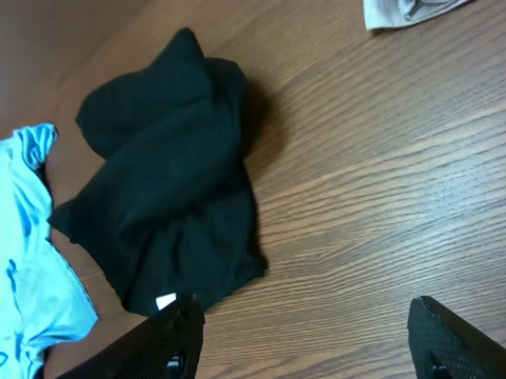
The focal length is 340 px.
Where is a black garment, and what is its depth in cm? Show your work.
Location: (158, 217)
Edge pixels: (139, 71), (162, 294)
Size in the image = √((162 − 139)² + (294 − 71)²) = 224 px
Physical size ≈ 27.8 cm
Distance = focal length × physical size ÷ size in the image = 340 × 27.8 ÷ 224 = 42.2 cm
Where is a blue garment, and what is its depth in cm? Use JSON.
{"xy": [39, 315], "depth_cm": 55.8}
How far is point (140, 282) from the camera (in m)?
0.456
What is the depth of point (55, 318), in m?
0.546
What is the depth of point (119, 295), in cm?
46.3
